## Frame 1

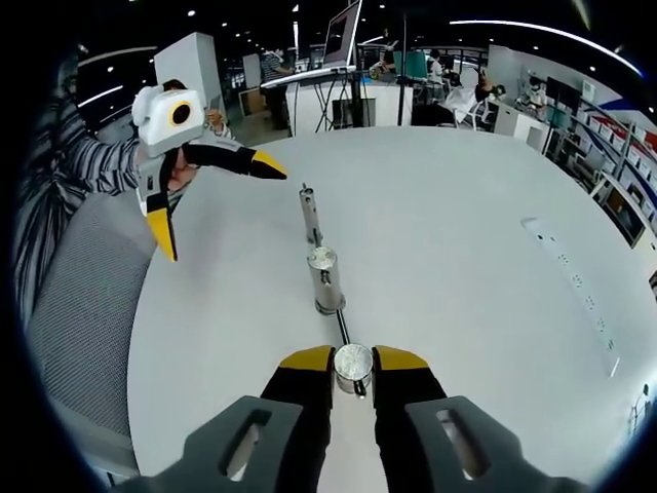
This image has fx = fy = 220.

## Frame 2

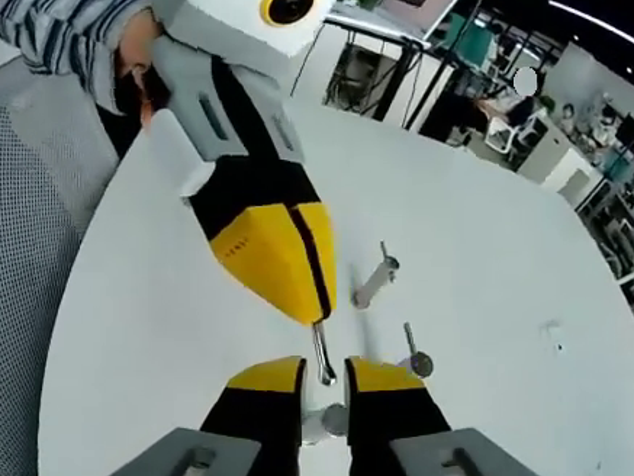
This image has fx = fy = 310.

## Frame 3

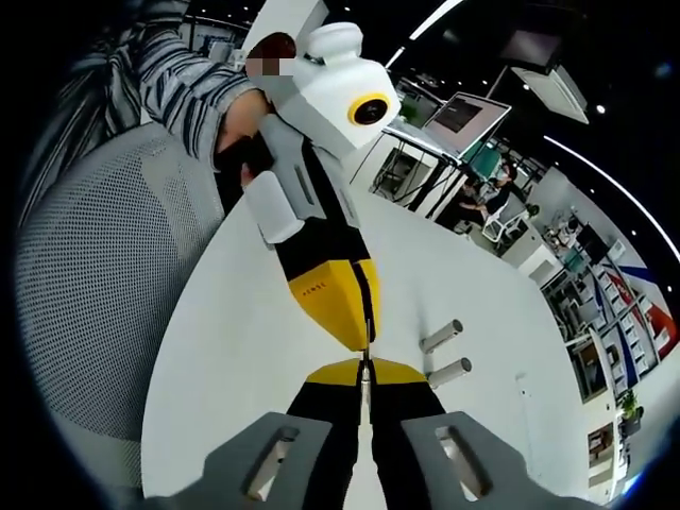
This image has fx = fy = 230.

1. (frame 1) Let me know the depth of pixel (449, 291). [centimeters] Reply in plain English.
The scene depth at pixel (449, 291) is 19.0 cm.
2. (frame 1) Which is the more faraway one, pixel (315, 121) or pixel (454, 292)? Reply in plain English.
Looking at pixel (315, 121) and pixel (454, 292), the one further back is pixel (315, 121).
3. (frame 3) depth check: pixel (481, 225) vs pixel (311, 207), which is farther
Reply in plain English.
Of the pair pixel (481, 225) and pixel (311, 207), the one farther out is pixel (481, 225).
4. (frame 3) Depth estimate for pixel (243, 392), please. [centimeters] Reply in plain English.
Pixel (243, 392) is at a depth of 16.0 cm.
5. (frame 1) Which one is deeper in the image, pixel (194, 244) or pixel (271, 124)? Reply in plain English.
Measured from the camera, the farther of pixel (271, 124) and pixel (194, 244) is pixel (271, 124).
